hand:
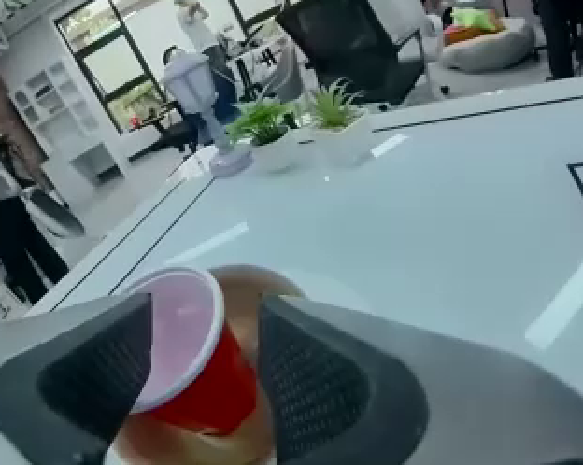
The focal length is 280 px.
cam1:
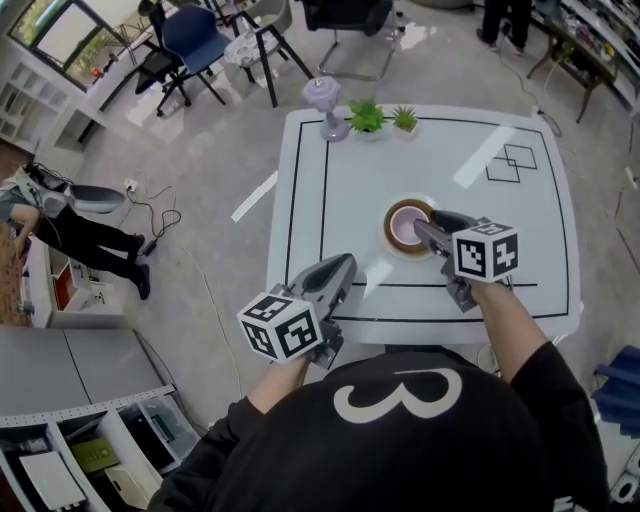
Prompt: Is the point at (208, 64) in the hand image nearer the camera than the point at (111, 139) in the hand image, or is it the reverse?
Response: The point at (208, 64) in the hand image.

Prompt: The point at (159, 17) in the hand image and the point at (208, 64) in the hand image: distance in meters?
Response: Approximately 4.15 m.

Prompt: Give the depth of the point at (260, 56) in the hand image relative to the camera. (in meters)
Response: Approximately 2.74 m.

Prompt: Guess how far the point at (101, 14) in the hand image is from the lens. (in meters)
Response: Approximately 2.53 m.

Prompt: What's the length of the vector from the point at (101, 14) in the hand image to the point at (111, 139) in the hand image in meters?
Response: Approximately 1.92 m.

